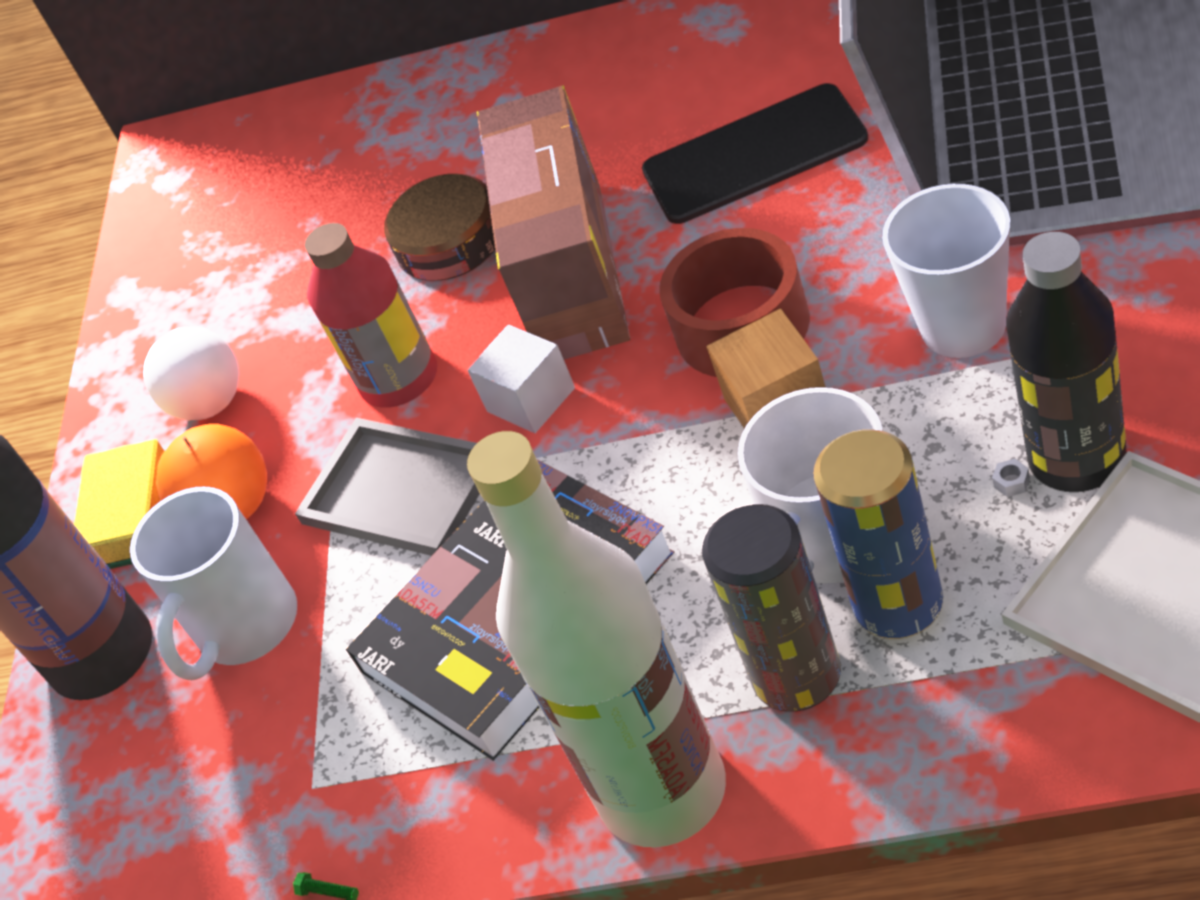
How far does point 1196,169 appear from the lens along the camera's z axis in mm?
1238

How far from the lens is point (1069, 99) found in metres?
1.311

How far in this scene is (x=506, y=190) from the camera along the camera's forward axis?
127.7 centimetres

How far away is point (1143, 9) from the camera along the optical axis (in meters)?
1.350

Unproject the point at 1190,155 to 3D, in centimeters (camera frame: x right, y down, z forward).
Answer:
(39.2, -19.6, 124.7)

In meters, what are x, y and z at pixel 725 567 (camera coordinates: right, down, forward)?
(0.066, 0.061, 0.980)

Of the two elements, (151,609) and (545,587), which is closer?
(545,587)

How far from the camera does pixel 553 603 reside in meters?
0.888

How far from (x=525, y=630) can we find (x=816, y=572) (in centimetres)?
26.9

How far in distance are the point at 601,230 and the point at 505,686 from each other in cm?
36.3

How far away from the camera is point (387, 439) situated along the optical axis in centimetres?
129.2

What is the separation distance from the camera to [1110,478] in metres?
1.102

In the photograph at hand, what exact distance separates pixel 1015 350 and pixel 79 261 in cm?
188.9

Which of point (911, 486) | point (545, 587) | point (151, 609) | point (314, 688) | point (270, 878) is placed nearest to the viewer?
point (545, 587)

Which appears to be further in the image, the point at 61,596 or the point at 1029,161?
the point at 1029,161

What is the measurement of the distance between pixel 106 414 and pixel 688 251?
1.500 feet

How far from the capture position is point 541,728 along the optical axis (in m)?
1.111
